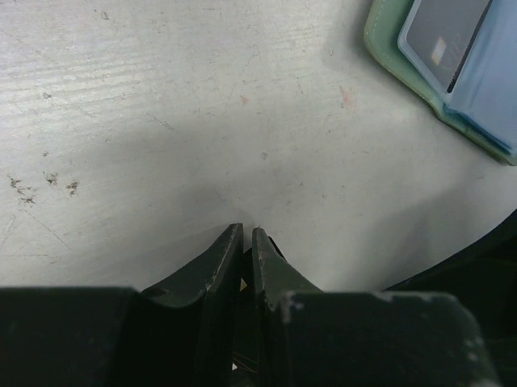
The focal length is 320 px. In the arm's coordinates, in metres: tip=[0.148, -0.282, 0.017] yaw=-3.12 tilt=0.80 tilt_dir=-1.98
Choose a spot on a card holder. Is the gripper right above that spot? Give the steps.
Card holder: at (452, 72)
Spot straight below the gripper: (242, 231)
Offset right in the picture ≈ 0.112 m
Offset up in the picture ≈ 0.080 m
Picture right, in the arm's axes = (cos(yaw), sin(yaw)) = (cos(-3.12), sin(-3.12)) = (-1.000, -0.022)
Picture up, in the arm's axes = (-sin(yaw), cos(yaw)) = (0.022, -1.000)
Move = offset right × picture right + offset up × picture up = 0.112 × (-1.000, -0.022) + 0.080 × (0.022, -1.000) = (-0.110, -0.082) m
Goal = tip + move = (0.148, -0.282) + (-0.110, -0.082) = (0.038, -0.364) m
Distance to move = √((-0.110)² + (-0.082)²) = 0.137 m
Lined up (within 0.02 m)? 0.137 ≥ 0.02, so no
